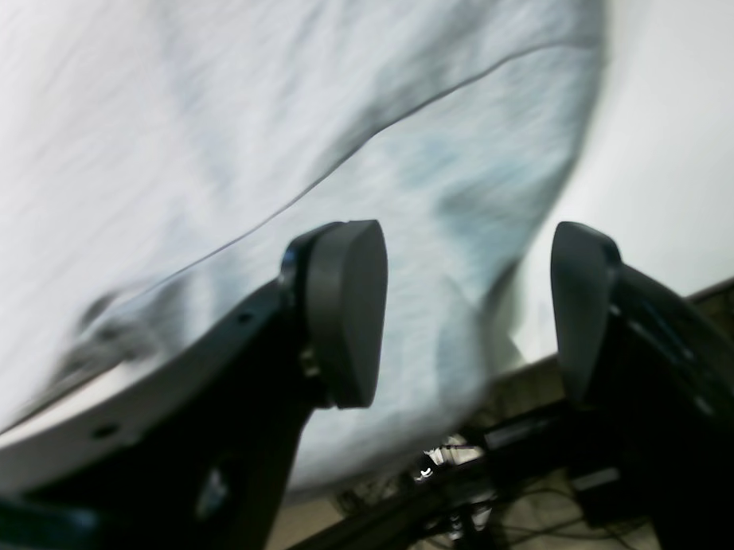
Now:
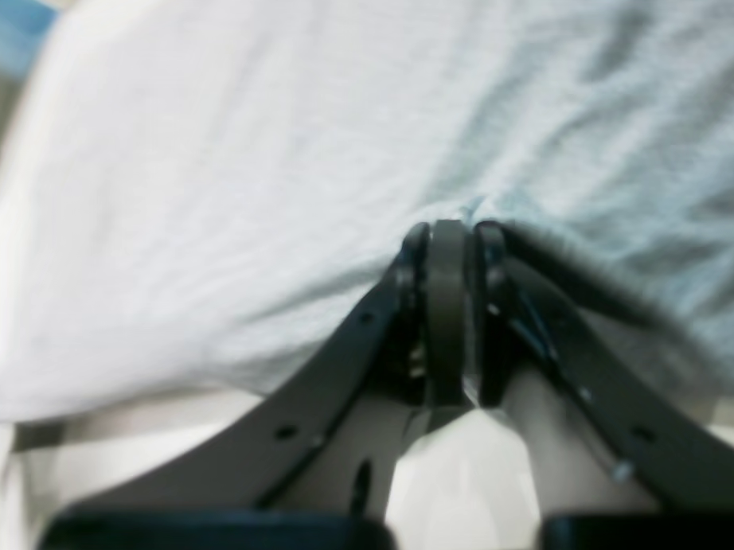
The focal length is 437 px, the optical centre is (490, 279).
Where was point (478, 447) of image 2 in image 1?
hidden
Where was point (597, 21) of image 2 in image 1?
out of view
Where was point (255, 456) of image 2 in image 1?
on the gripper
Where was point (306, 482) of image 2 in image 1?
on the gripper
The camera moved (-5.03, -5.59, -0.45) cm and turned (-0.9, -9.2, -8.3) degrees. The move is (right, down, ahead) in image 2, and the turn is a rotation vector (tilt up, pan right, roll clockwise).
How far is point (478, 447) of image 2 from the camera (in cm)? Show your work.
Match in image 1: hidden, so can't triangulate
Estimated depth ≈ 19.8 cm
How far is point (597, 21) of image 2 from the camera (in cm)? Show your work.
Match in image 1: out of view, so can't triangulate
Estimated depth ≈ 20.4 cm
